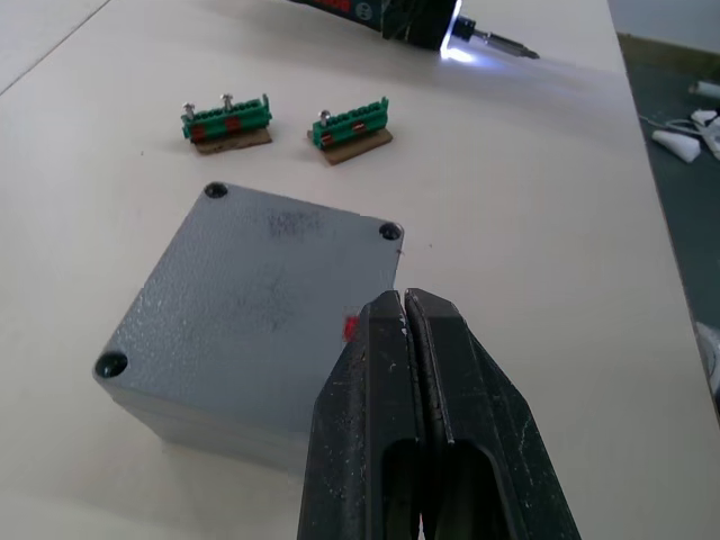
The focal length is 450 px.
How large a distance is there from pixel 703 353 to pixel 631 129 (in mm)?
154

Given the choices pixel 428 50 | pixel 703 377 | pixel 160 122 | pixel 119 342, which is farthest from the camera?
pixel 428 50

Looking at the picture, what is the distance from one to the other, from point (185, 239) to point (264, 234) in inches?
0.91

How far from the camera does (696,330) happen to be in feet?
0.63

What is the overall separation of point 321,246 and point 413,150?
13.2cm

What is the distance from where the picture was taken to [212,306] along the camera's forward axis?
11.7 cm

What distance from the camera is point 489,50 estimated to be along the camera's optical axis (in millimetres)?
309

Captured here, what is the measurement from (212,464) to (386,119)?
0.604 feet

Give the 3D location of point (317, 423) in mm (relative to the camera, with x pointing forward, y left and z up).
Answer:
(62, 6, -22)

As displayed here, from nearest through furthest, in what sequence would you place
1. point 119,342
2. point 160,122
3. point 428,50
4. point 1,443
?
1. point 119,342
2. point 1,443
3. point 160,122
4. point 428,50

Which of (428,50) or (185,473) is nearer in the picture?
(185,473)

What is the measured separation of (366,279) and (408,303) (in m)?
0.03

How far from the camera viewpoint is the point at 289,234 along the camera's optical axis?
134 mm

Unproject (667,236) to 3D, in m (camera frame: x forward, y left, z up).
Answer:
(0.223, -0.158, 0.016)

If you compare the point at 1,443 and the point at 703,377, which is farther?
the point at 703,377

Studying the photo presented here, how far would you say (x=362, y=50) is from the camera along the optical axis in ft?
0.95

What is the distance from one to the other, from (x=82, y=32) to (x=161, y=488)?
0.943ft

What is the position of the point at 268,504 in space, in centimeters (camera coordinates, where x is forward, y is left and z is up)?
(13.5, 2.8, -7.3)

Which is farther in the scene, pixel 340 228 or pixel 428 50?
pixel 428 50

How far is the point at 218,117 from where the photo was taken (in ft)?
0.73

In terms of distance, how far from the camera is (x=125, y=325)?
112 mm

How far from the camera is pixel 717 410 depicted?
0.17 meters

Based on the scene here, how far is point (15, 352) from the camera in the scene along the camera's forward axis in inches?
6.04
